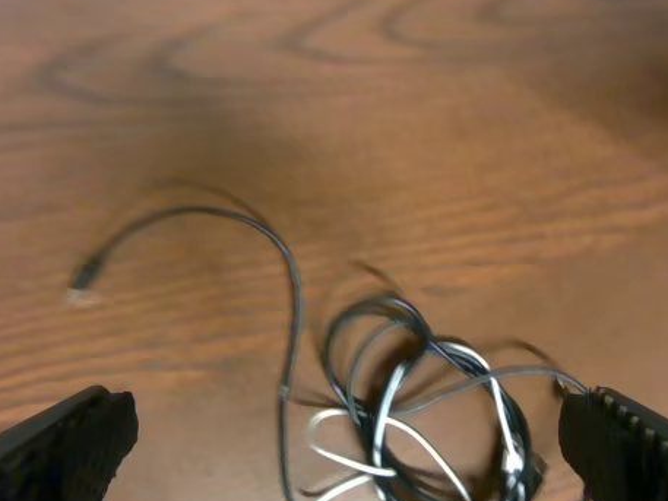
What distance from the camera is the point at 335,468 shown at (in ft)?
1.066

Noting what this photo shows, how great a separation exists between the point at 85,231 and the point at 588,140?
43.1 centimetres

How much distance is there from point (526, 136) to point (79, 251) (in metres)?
0.378

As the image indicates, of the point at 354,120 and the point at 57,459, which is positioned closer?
the point at 57,459

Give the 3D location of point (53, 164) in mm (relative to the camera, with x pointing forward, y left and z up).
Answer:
(357, 208, 64)

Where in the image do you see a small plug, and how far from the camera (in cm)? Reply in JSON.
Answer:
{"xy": [86, 275], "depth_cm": 33.8}

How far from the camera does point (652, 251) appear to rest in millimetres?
405

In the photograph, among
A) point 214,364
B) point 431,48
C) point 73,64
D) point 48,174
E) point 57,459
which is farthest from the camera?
point 431,48

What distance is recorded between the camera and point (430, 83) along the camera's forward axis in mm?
422

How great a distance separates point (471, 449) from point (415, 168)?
0.222 metres

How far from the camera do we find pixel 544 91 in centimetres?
43.7

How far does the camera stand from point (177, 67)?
0.393m

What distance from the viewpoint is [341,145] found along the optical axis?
39.3cm

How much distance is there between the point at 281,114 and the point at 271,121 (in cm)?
1.1

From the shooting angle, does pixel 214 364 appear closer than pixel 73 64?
Yes

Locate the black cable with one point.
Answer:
(295, 284)

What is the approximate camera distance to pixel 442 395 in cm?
34.8

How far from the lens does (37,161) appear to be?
0.356 m

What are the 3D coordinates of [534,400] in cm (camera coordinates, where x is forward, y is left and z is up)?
(35.5, -15.3, -11.5)
